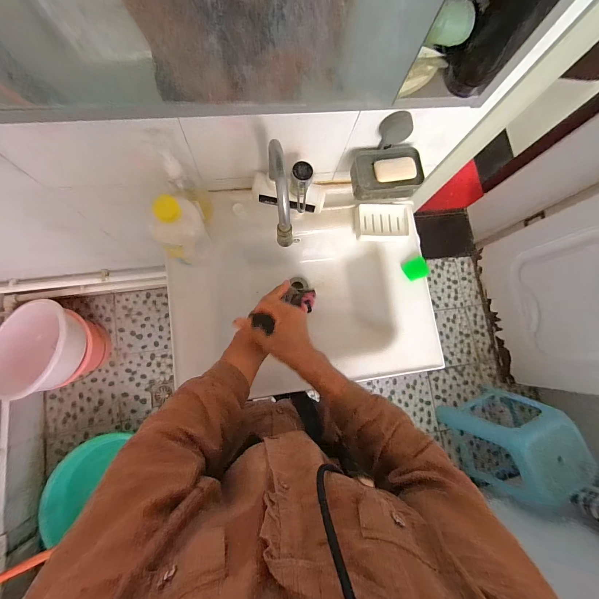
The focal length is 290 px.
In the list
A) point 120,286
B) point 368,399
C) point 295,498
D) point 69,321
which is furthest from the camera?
point 120,286

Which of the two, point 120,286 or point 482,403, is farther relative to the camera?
point 482,403

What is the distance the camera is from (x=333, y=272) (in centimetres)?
80.1

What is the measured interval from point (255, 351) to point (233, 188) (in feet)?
1.26

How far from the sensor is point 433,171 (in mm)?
700

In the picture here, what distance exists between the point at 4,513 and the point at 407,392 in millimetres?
1691

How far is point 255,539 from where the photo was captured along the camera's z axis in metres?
0.22

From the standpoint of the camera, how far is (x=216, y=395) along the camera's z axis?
0.40 metres

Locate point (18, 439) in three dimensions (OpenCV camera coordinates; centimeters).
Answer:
(-113.1, 56.3, 115.7)

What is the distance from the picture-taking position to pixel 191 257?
0.58 metres

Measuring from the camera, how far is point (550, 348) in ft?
4.14

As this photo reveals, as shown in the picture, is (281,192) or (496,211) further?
(496,211)

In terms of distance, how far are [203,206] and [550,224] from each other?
141.4 centimetres

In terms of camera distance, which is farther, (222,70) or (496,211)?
(496,211)

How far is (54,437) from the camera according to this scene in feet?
4.17

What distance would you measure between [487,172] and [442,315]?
121.4cm

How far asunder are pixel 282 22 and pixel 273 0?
0.055 ft

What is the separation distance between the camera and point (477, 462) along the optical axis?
4.634 ft

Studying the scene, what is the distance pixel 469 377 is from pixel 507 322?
13.13 inches

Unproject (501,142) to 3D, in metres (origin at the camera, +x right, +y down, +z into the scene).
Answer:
(1.322, -1.027, 1.881)

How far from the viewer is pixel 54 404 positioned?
1.28 metres

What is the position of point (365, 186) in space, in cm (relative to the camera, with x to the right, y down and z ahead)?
(13.3, -22.7, 57.7)

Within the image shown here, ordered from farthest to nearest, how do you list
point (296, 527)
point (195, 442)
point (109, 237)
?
point (109, 237), point (195, 442), point (296, 527)
